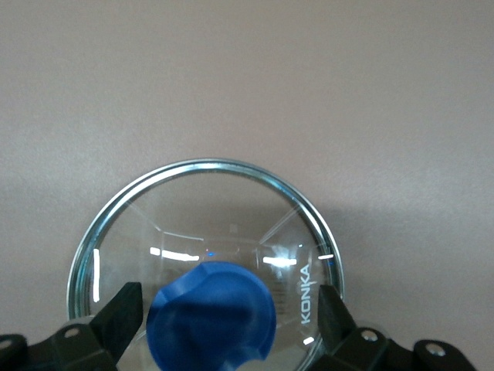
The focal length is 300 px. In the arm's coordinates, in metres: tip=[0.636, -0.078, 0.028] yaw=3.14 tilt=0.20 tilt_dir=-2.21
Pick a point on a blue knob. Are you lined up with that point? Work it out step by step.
Blue knob: at (211, 320)
Spot straight below the gripper: (230, 302)
Offset right in the picture ≈ -0.010 m
Offset up in the picture ≈ -0.002 m
Picture right, in the arm's axes = (cos(yaw), sin(yaw)) = (cos(3.14), sin(3.14)) = (-1.000, 0.002)
Picture up, in the arm's axes = (-sin(yaw), cos(yaw)) = (-0.002, -1.000)
Move = offset right × picture right + offset up × picture up = -0.010 × (-1.000, 0.002) + (-0.002) × (-0.002, -1.000) = (0.010, 0.002) m
Goal = tip + move = (0.636, -0.078) + (0.010, 0.002) = (0.646, -0.076) m
Length of the move = √(0.010² + 0.002²) = 0.010 m
Lined up (within 0.02 m)? 0.010 < 0.02, so yes
